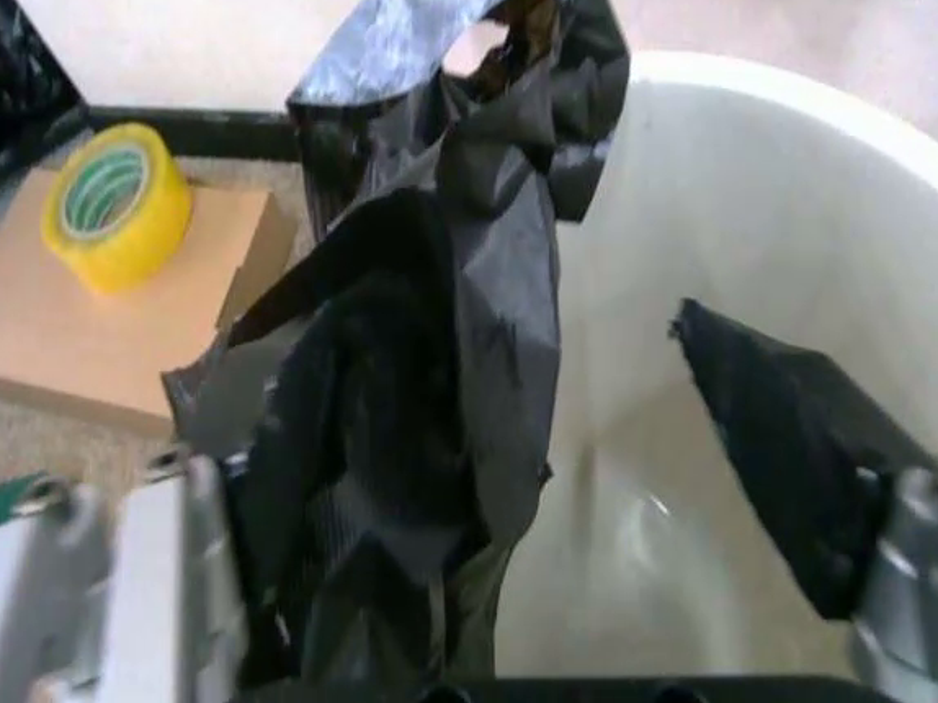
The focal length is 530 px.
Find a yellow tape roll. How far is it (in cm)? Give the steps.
Position in the image: (89, 221)
Endpoints: (70, 158), (169, 258)
Apparent size = √((169 − 70)² + (258 − 158)²) = 141 px
Real size ≈ 12.9 cm
Depth = focal length × real size ÷ apparent size = 530 × 12.9 ÷ 141 = 48.5 cm
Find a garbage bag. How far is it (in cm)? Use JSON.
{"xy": [2, 89], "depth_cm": 64.7}
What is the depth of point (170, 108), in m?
0.598
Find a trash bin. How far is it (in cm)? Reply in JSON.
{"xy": [768, 197], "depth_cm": 21.9}
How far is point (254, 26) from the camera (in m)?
0.496
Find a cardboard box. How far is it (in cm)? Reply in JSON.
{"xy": [49, 344], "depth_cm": 48.5}
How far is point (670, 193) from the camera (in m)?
0.239
